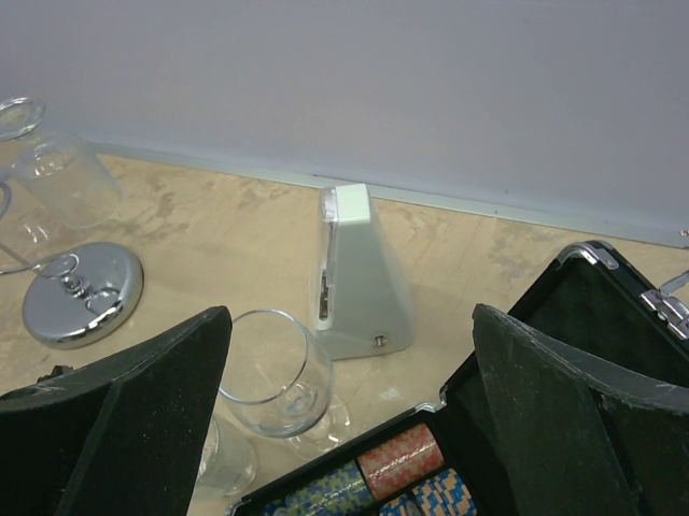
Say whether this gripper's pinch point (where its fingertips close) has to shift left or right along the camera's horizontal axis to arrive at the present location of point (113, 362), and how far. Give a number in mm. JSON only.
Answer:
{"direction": "left", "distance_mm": 53}

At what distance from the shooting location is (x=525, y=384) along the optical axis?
10.0cm

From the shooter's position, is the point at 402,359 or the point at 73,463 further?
the point at 402,359

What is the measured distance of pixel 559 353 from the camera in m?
0.10

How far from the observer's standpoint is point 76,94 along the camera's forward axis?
25.59 inches

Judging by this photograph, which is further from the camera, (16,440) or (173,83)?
(173,83)

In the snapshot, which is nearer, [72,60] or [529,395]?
[529,395]

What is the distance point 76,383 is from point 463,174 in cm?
52.5

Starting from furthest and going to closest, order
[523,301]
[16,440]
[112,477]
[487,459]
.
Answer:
[487,459], [523,301], [112,477], [16,440]

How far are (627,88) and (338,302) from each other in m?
0.34

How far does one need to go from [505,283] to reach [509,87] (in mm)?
211

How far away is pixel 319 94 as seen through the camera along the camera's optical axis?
51.4 cm

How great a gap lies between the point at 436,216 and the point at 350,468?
0.32m

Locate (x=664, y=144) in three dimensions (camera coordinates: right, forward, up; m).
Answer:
(0.321, 0.431, 0.124)

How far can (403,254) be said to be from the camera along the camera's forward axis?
1.706 ft

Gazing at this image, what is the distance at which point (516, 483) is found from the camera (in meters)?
0.11

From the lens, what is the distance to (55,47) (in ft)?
1.91

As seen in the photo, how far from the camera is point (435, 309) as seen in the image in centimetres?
47.6

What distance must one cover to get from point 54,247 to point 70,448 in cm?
64.2

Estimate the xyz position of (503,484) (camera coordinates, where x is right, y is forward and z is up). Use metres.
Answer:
(0.121, 0.337, -0.177)

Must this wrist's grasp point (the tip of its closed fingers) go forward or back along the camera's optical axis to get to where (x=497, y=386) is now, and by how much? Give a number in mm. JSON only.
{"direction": "back", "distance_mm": 29}

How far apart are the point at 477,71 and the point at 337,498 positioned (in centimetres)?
42.3

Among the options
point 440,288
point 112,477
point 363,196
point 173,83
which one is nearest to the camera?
point 112,477

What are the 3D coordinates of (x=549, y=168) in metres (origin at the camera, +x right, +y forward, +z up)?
(0.233, 0.498, 0.114)

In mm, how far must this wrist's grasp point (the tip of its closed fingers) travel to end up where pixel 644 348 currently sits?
171

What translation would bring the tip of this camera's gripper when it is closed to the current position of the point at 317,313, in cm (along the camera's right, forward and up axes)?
(-3.4, 26.3, -3.0)

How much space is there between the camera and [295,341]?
0.27 m
